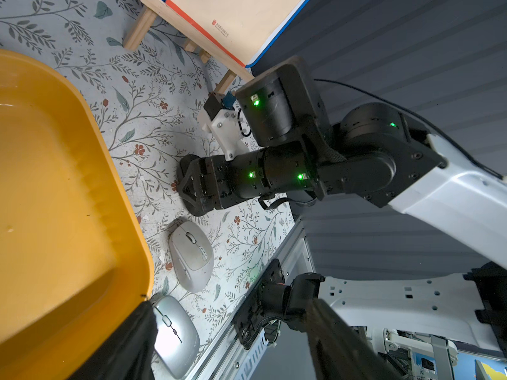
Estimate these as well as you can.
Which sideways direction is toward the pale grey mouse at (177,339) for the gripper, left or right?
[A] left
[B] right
[A]
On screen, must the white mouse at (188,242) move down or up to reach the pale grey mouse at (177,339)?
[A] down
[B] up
[A]
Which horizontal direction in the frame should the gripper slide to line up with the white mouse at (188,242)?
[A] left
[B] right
[A]
